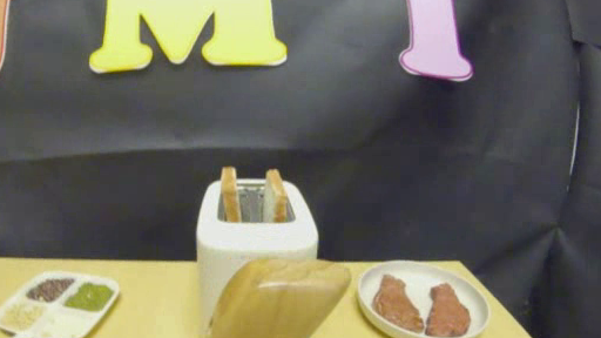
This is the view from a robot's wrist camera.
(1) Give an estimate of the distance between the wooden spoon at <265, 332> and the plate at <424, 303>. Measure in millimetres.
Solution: 495 millimetres.
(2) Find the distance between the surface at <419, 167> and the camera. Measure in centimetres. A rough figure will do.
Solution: 75 centimetres.
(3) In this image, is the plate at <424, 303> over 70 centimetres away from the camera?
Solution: No.
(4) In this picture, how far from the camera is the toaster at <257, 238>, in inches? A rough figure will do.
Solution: 14 inches.
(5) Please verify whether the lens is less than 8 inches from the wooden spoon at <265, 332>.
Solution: Yes.
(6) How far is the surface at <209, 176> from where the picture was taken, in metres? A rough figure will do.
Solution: 0.67 metres.
